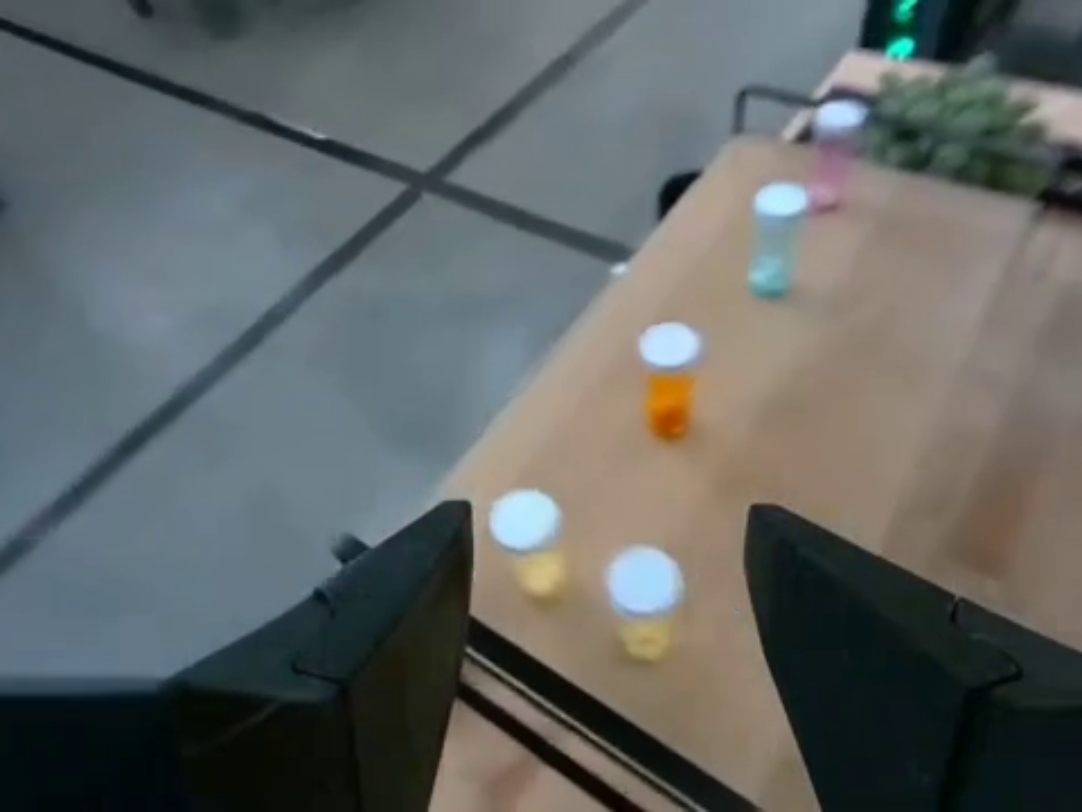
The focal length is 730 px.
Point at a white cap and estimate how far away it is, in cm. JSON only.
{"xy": [645, 576], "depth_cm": 26.5}
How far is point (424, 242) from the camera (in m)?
1.995
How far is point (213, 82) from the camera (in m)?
2.676
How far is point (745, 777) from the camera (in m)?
0.279
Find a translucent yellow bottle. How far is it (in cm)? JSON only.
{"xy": [524, 519], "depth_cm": 28.6}
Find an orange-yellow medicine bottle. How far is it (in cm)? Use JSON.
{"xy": [670, 346], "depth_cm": 32.8}
